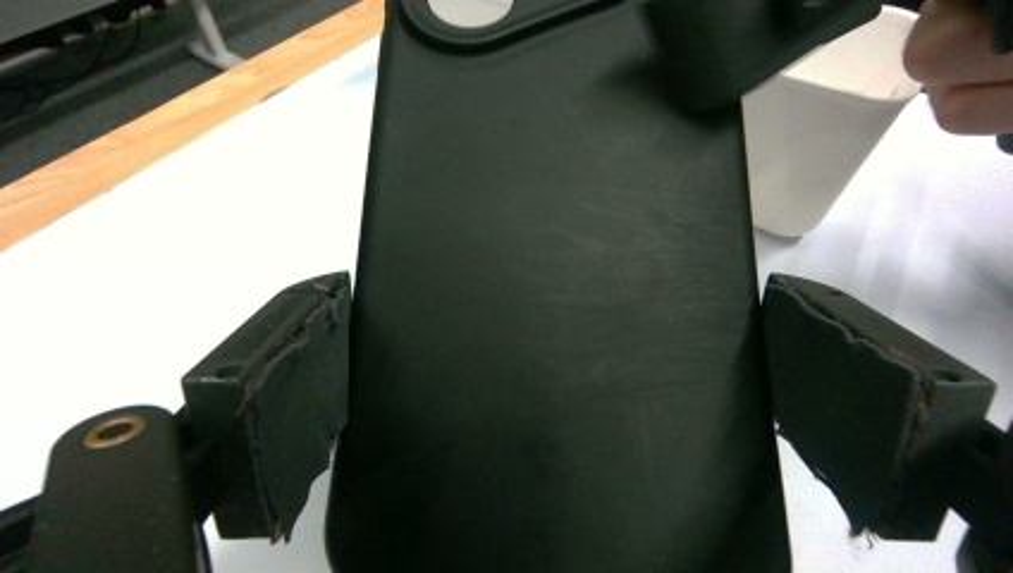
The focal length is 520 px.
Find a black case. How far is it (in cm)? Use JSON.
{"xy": [557, 438], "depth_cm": 9.0}
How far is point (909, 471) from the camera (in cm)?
6.7
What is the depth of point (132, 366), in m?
0.248
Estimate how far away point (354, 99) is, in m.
0.389
